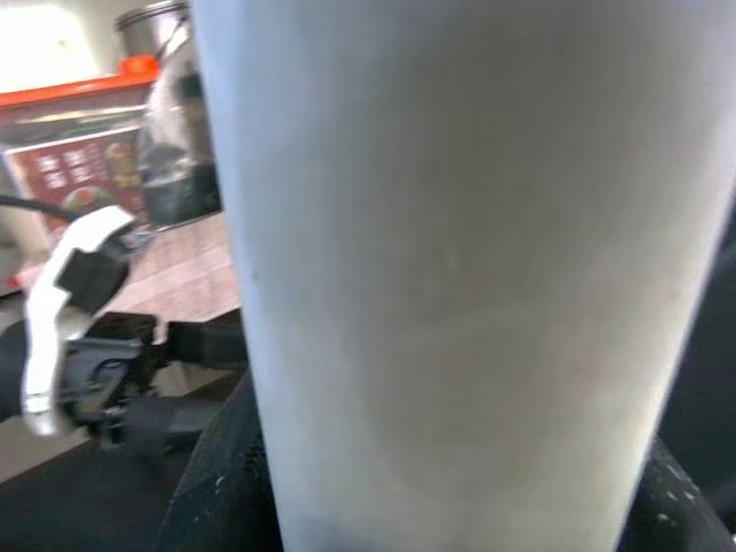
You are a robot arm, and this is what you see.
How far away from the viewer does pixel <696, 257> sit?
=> Looks like 5 cm.
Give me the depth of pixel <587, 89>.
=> I'd estimate 4 cm.
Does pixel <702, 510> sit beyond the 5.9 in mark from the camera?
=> Nope
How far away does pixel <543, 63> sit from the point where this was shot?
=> About 4 cm.
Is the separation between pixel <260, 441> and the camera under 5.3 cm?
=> Nope
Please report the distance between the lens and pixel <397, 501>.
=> I'd say 6 cm.
